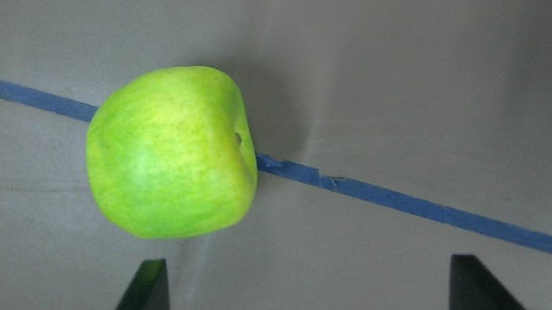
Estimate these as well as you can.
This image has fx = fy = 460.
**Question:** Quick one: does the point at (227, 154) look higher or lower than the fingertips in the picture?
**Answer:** The point at (227, 154) is higher in the picture.

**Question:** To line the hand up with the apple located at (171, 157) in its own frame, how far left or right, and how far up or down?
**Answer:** In the end effector's frame, pointing the fingers straight at the apple located at (171, 157) calls for a shift of 5 centimetres left and 3 centimetres up.

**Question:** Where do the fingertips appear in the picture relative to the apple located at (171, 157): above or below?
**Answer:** In the picture, the fingertips are below the apple located at (171, 157).

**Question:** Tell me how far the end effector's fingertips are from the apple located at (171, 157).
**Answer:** The fingertips are 7 centimetres from the apple located at (171, 157).

